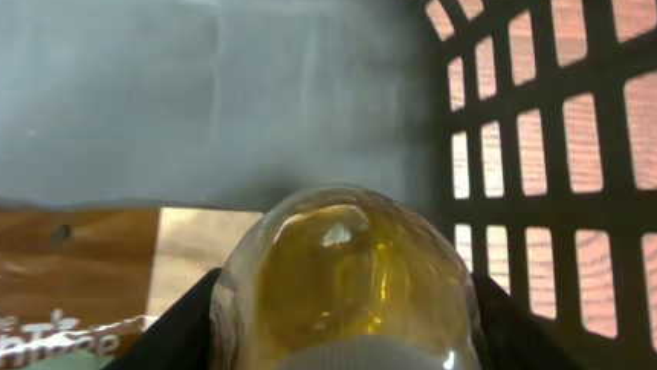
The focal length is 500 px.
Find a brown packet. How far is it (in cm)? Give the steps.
Position in the image: (40, 289)
Endpoints: (24, 366), (28, 210)
Span in pixels = √((28 - 24)² + (366 - 210)²) = 156 px
Physical span ≈ 5.6 cm
Distance from the camera = focal length × physical span / span in pixels = 500 × 5.6 / 156 = 17.9 cm
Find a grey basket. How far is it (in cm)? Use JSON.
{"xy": [118, 69], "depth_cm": 20.8}
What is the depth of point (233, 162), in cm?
20.9
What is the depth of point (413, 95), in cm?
22.3
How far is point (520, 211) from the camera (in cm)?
16.1
